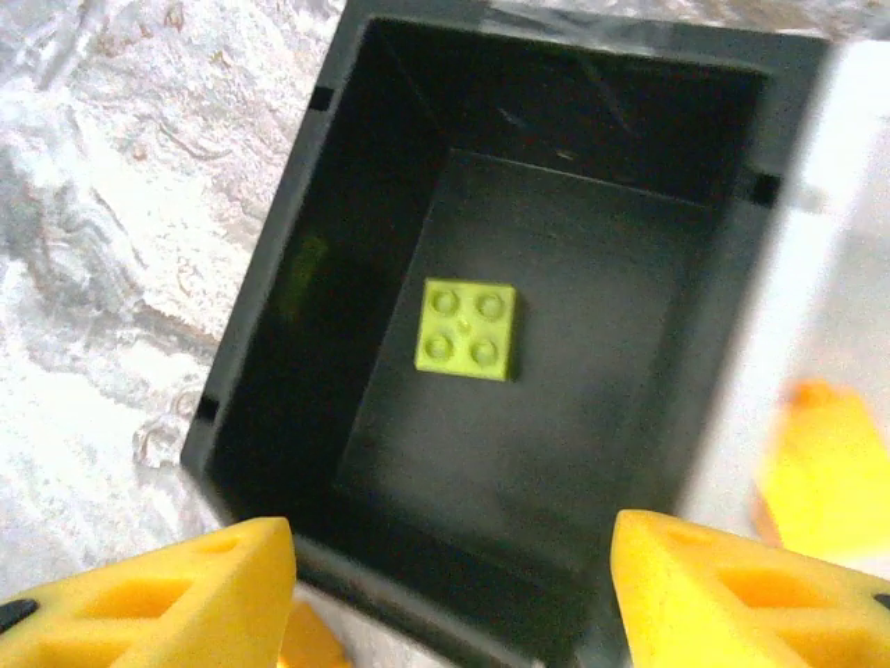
Question: Suppose the orange-yellow brick at pixel (821, 459) was the goal and the gripper had been traveling to the right as the camera sees it. Has it stopped short or overshot?
Answer: stopped short

Question: With x increasing rightward, is the step dx from the image centre to the black bin at pixel (278, 348) positive?
Answer: no

